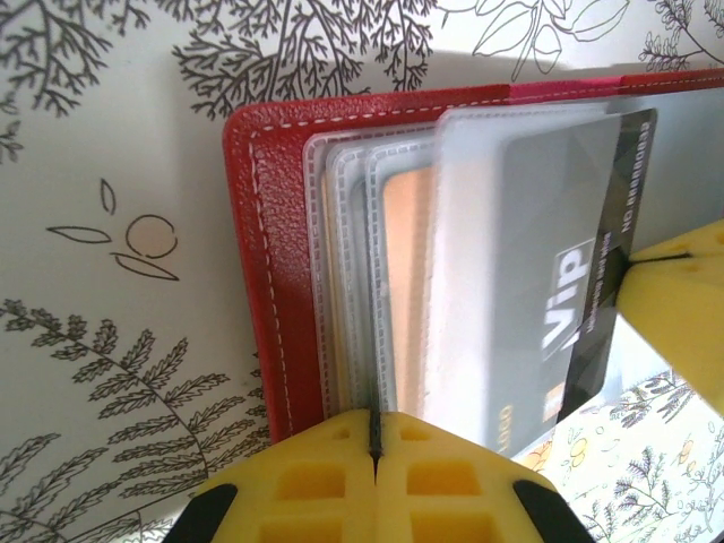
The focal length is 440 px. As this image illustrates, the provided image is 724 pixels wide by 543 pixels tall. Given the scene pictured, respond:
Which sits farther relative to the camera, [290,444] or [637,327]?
[637,327]

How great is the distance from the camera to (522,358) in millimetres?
105

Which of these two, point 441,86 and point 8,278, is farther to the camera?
point 441,86

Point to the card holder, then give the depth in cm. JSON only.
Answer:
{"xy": [255, 283], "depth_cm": 7.1}

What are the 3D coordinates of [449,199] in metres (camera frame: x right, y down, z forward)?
(0.015, -0.013, 0.078)

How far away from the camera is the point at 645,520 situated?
0.711ft

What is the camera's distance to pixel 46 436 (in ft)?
0.232

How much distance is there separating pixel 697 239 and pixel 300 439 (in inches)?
4.62

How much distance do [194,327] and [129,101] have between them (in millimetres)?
38

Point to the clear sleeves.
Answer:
[351, 283]

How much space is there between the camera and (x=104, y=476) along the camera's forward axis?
0.077 metres

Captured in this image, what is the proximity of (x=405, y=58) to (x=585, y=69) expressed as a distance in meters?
0.053

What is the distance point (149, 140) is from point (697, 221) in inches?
6.32

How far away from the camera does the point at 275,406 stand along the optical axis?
0.266ft

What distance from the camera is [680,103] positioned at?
0.113m

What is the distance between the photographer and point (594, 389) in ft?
0.453

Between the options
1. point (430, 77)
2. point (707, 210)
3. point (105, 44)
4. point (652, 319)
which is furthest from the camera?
point (707, 210)

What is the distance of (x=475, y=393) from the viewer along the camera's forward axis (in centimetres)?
9.9

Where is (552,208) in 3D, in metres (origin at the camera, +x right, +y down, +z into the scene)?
(0.040, -0.013, 0.093)
